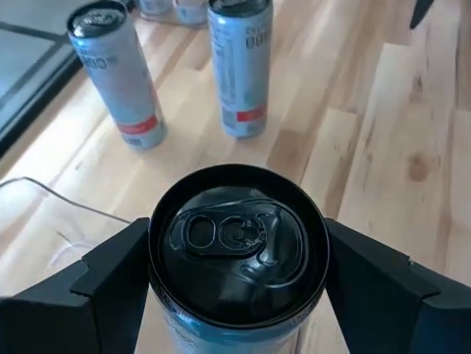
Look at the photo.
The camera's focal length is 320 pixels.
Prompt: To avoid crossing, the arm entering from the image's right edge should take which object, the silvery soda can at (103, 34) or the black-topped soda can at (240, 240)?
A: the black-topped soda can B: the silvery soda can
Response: A

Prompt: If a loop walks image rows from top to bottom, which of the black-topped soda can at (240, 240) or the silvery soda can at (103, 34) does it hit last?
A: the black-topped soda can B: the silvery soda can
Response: A

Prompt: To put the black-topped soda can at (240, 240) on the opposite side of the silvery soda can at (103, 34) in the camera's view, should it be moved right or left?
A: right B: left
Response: B

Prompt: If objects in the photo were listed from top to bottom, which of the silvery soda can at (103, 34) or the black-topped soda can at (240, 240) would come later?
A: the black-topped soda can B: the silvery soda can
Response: A

